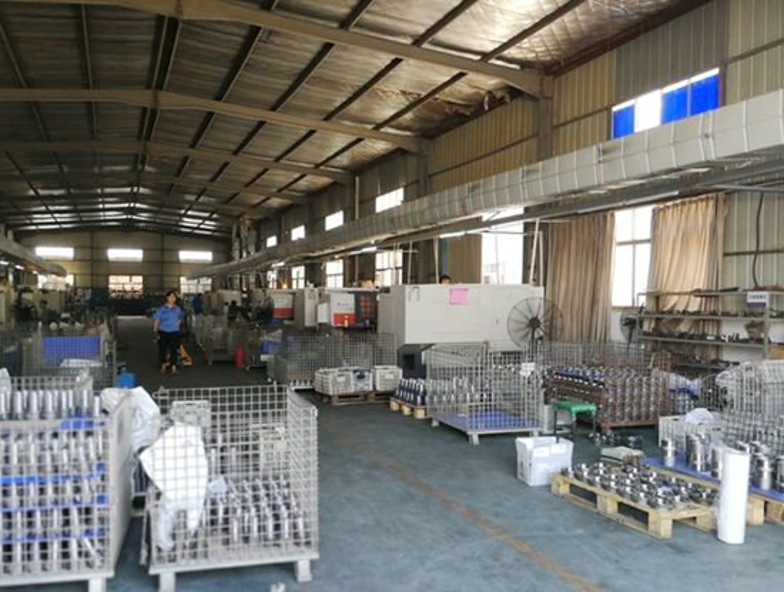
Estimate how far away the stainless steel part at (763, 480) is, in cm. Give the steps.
Endpoints: (764, 467), (764, 491)
Physical size: about 15.1 cm
Apparent size = 491 - 467 = 24 px
Focal length: about 610 px
Depth = focal length * physical size / apparent size = 610 * 15.1 / 24 = 383.8 cm
